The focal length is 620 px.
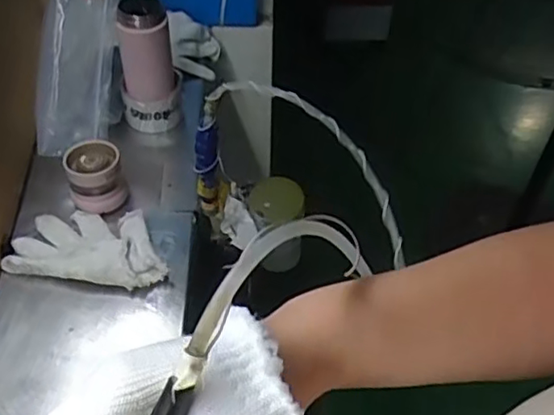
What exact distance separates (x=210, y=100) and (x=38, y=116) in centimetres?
28.7

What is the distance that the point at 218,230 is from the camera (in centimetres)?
82.7

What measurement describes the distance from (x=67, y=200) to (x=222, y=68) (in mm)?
444

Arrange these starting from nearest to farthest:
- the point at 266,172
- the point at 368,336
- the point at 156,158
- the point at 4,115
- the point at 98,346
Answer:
the point at 368,336 → the point at 98,346 → the point at 4,115 → the point at 156,158 → the point at 266,172

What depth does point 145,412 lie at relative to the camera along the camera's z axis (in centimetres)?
22.5

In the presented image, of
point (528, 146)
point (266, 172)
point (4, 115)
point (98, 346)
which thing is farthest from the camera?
point (528, 146)

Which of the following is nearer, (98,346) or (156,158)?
(98,346)

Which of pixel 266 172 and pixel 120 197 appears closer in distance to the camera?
pixel 120 197

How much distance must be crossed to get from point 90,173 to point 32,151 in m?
0.10

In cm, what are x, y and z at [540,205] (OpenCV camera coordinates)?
(79.7, -0.5, 184.7)

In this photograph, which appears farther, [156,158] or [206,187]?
[156,158]

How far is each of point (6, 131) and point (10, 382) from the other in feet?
1.01

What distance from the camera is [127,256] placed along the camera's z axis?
0.71 meters

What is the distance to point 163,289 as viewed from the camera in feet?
2.31

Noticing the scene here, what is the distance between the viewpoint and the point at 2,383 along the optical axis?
2.077ft

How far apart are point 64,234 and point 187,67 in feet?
1.18

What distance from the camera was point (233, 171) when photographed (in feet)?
4.08

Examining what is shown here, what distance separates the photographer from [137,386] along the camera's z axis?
226 millimetres

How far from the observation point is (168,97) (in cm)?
84.4

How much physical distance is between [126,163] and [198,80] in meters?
0.18

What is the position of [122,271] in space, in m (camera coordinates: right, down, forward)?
(-0.174, 0.073, 0.697)

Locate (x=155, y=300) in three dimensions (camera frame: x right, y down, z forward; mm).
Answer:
(-137, 106, 696)

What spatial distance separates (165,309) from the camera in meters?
0.69
